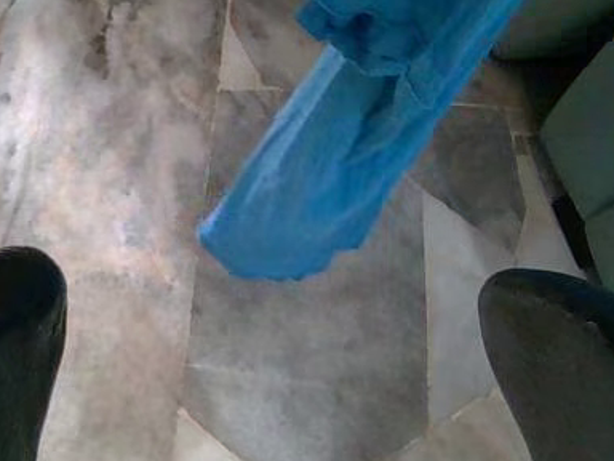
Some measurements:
| the spot at pixel <255, 448> distance from viewpoint | 70.3 centimetres |
| the spot at pixel <35, 372> depth value | 8.2 centimetres |
| shallower of the spot at pixel <176, 442> and the spot at pixel <411, 335> | The spot at pixel <176, 442> |
| the spot at pixel <63, 176> or the spot at pixel <461, 324> in front | The spot at pixel <63, 176> |
| depth of the spot at pixel <266, 439> | 71.3 centimetres |
